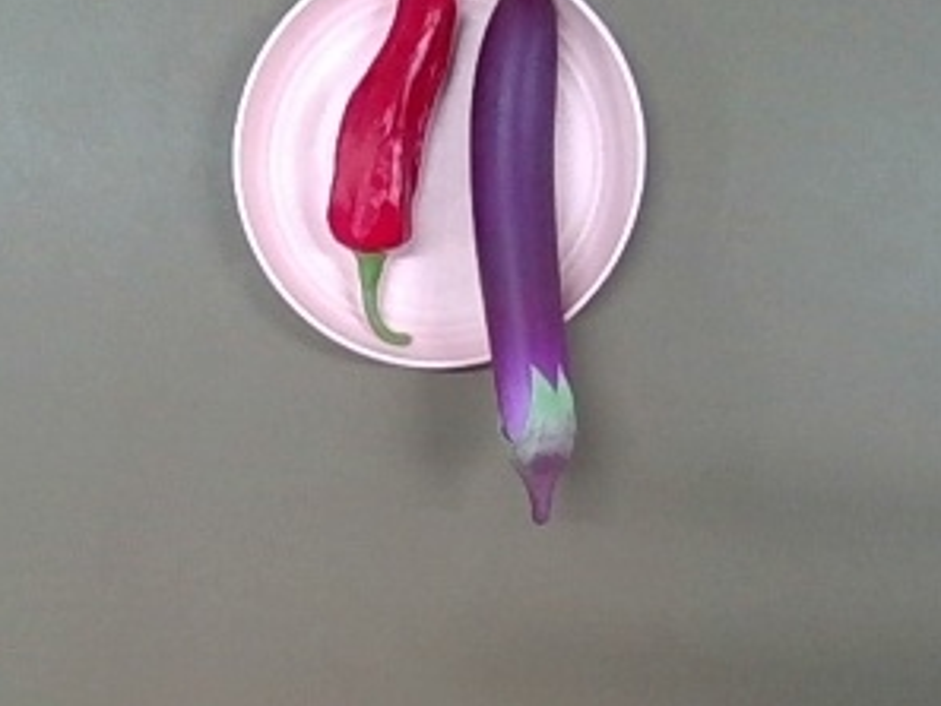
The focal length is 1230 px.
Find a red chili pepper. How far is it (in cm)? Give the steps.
Position in the image: (391, 134)
Opposite edges: (336, 142), (421, 155)
Span in pixels = sqrt((421 - 336)^2 + (155 - 142)^2) = 86 px
Actual span: about 4.1 cm
Depth = focal length * actual span / span in pixels = 1230 * 4.1 / 86 = 58.6 cm
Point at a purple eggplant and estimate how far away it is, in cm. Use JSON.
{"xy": [521, 194], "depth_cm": 56.8}
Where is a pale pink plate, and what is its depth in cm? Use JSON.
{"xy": [286, 140], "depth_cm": 60.3}
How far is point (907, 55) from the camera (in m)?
0.599
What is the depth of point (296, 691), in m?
0.672
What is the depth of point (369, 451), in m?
0.645
